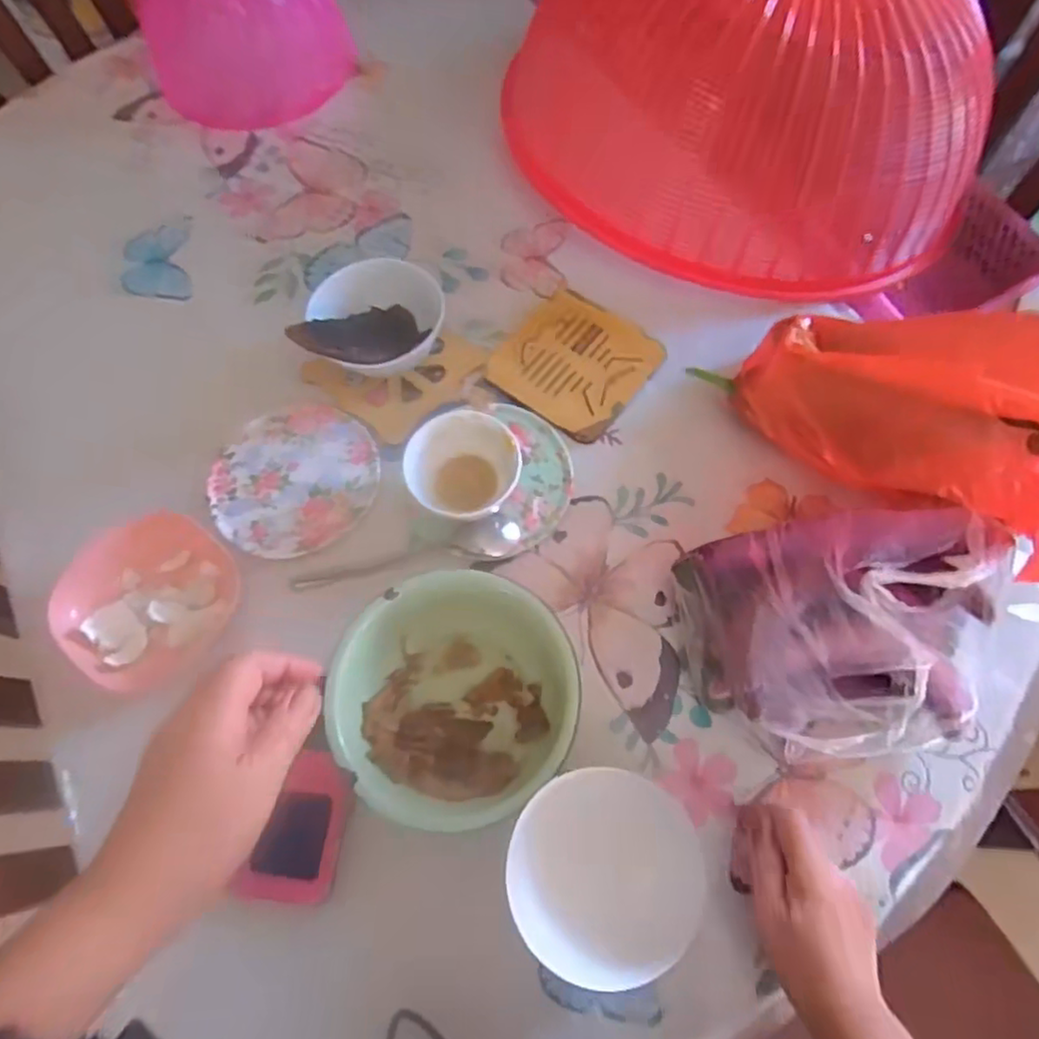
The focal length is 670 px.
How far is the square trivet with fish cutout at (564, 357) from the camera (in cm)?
66.9
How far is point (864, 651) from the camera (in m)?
0.438
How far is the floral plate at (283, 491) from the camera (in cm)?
62.6
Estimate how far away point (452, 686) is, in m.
0.493
